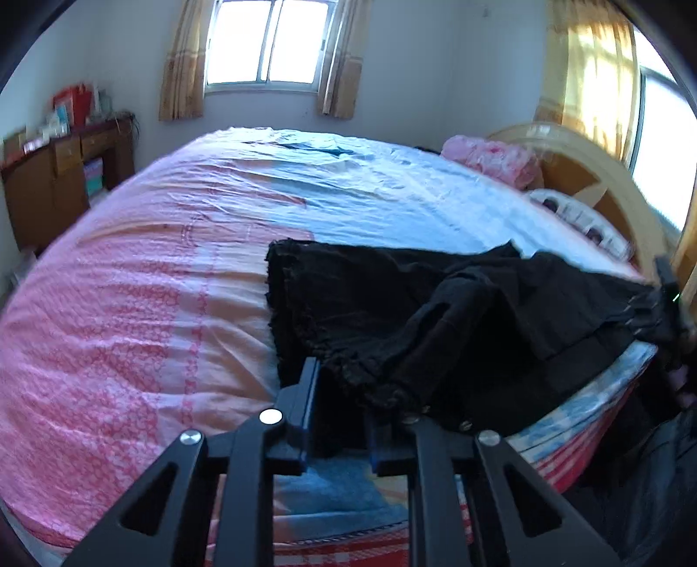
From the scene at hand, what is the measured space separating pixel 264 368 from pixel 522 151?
174.1cm

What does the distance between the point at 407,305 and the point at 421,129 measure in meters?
2.631

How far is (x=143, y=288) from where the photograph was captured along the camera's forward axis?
0.536ft

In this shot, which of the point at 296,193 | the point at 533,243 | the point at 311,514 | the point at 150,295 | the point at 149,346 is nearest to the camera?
the point at 311,514

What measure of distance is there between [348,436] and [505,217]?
650 mm

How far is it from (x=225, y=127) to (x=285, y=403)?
238.5cm

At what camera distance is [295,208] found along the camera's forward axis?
335mm

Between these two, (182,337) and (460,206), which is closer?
(182,337)

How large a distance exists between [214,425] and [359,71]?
2.486 m

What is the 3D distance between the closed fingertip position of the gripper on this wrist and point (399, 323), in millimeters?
57

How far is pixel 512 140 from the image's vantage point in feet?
4.492

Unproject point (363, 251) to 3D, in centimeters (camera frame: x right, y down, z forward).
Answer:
(1.7, -3.7, 20.5)

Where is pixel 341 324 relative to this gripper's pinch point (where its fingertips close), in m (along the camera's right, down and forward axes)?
(0.001, -0.020, 0.020)

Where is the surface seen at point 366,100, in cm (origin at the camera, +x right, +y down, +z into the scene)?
(22.6, -173.5, 185.4)

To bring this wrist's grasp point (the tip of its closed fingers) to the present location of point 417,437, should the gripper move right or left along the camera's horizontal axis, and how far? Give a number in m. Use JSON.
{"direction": "right", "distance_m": 0.022}

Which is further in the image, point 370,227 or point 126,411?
point 370,227

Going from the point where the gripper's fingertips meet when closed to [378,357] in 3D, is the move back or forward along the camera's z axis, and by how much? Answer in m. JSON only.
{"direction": "back", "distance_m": 0.024}

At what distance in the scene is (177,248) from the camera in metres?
0.207

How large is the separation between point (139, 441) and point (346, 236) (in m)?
0.278

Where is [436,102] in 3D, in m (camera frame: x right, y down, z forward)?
(0.926, -1.894, 1.944)

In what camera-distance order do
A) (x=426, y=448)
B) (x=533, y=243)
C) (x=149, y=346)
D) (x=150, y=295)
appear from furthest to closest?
1. (x=533, y=243)
2. (x=150, y=295)
3. (x=149, y=346)
4. (x=426, y=448)

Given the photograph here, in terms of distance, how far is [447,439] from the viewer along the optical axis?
6.6 cm

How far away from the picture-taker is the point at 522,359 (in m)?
0.178

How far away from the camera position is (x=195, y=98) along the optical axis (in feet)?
4.675

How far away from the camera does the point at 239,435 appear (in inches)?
2.59

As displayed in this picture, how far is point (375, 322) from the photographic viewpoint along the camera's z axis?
0.162 metres
